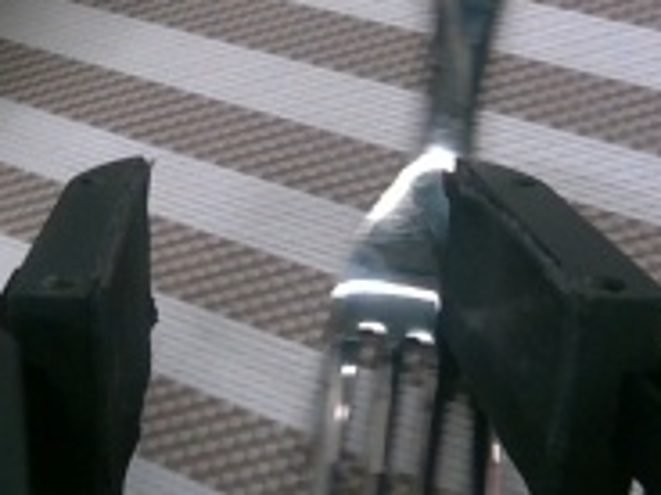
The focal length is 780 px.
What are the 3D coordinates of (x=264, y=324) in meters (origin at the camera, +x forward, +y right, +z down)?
(0.114, -0.010, 0.011)

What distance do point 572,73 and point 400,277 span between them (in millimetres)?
48

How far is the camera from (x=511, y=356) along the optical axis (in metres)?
0.082

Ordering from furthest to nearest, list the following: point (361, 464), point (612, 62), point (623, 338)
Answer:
point (612, 62), point (361, 464), point (623, 338)

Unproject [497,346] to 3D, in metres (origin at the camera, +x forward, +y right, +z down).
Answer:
(0.085, 0.017, 0.010)

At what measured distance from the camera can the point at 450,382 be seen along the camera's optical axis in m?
0.098

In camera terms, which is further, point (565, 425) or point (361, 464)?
point (361, 464)

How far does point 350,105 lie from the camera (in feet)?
0.415

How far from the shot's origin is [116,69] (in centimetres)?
13.1

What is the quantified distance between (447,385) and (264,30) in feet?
0.226

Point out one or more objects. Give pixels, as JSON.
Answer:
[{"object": "fork", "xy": [436, 195]}]

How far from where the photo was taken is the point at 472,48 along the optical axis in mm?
128

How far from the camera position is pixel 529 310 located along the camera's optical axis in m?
0.078

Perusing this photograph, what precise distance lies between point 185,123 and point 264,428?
51mm

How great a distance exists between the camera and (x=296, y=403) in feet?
0.363

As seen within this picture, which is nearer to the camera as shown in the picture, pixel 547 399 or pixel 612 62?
pixel 547 399

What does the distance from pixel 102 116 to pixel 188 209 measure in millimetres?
24

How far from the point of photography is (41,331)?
0.068m
